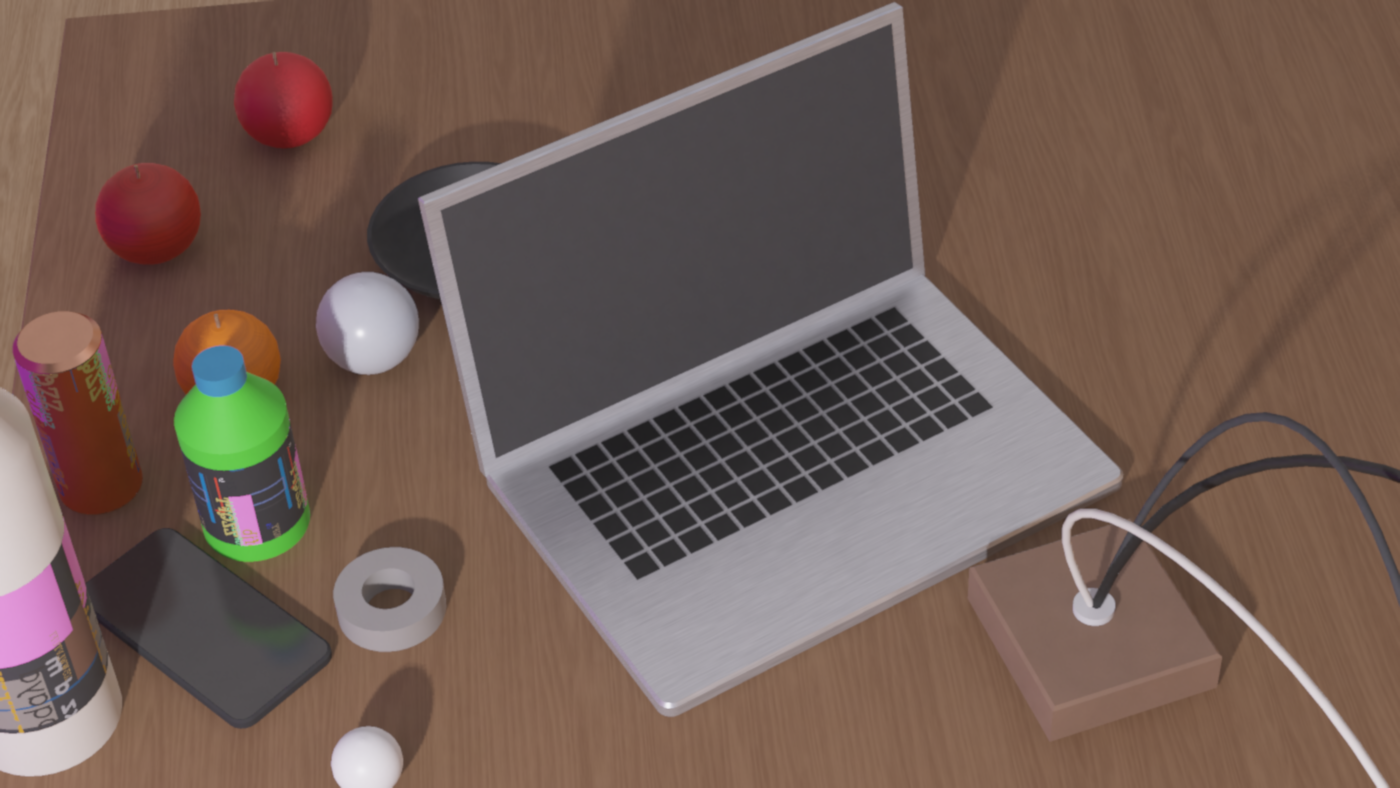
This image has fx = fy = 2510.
the ball at (367, 759) depth:
1.39 meters
the bottle at (241, 459) distance from viewpoint:
1.48 meters
the can at (78, 412) z-depth:
1.51 meters
shallower of the point at (33, 204) and the point at (921, 76):
the point at (921, 76)
